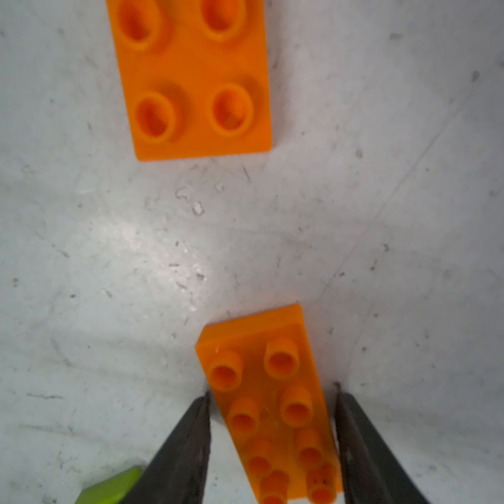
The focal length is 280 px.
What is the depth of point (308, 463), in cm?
8.7
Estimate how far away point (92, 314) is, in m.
0.09
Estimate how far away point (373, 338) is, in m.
0.09
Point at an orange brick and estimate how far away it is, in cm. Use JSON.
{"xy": [190, 46], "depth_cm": 5.7}
